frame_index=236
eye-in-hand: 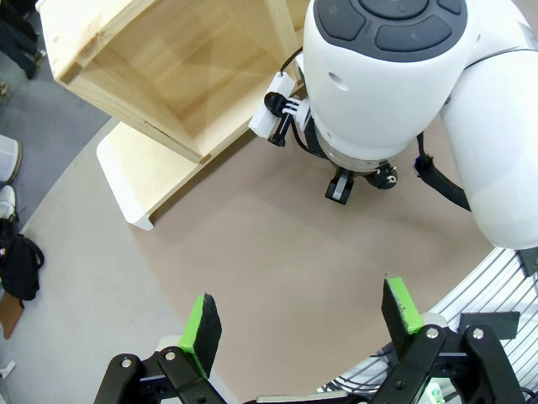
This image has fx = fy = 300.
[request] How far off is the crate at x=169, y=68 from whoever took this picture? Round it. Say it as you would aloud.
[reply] Forty-eight centimetres.
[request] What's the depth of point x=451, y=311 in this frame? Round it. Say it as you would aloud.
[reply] Fifty-one centimetres.
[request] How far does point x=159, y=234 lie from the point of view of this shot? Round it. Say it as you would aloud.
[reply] Fifty-three centimetres.
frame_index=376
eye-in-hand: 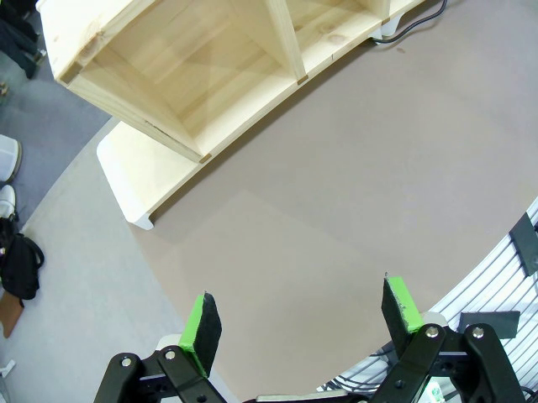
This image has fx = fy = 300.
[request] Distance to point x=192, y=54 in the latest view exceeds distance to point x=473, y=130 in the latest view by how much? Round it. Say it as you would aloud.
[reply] Six centimetres.
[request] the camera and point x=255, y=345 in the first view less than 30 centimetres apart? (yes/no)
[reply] No.
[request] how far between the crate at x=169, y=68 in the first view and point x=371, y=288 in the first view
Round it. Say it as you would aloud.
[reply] Forty-nine centimetres.
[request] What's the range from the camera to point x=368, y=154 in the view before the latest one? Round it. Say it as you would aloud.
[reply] Twenty-one centimetres.
